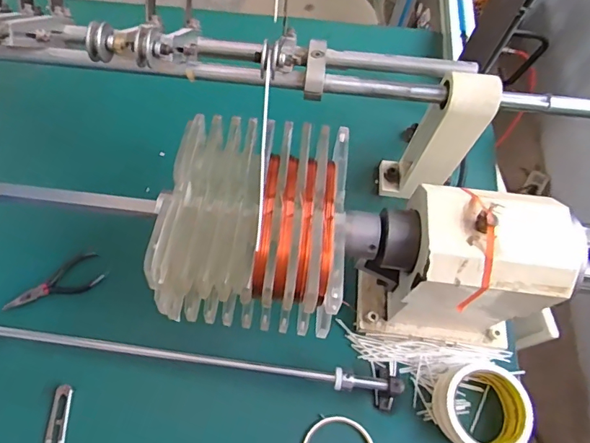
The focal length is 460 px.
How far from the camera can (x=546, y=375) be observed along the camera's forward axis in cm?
139.9

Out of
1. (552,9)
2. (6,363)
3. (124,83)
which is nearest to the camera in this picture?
(6,363)

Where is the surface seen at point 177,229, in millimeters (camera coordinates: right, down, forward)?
(-106, 7, 405)

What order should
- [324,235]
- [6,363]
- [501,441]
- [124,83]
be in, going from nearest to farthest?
[324,235] → [501,441] → [6,363] → [124,83]

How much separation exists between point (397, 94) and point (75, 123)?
55.5 cm

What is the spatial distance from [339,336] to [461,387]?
162 millimetres

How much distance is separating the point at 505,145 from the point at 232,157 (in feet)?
6.278

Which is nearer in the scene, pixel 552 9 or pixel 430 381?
pixel 430 381

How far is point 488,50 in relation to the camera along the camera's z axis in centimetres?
53.7

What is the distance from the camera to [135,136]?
79.7 centimetres

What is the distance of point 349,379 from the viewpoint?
0.528m

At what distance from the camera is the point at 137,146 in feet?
2.621

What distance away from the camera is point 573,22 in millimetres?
1610

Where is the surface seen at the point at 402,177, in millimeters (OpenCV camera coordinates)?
(153, -64, 671)

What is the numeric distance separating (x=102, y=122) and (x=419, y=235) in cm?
59.3

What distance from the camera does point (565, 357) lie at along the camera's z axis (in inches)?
54.09

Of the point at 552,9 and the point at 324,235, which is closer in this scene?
the point at 324,235

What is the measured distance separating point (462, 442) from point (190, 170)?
0.427 metres

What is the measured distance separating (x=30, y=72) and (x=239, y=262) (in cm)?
58.1

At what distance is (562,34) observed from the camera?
1660mm

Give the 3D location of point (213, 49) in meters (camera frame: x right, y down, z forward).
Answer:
(-0.099, -0.210, 0.541)

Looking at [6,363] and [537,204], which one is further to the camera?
[6,363]

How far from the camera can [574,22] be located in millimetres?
1608
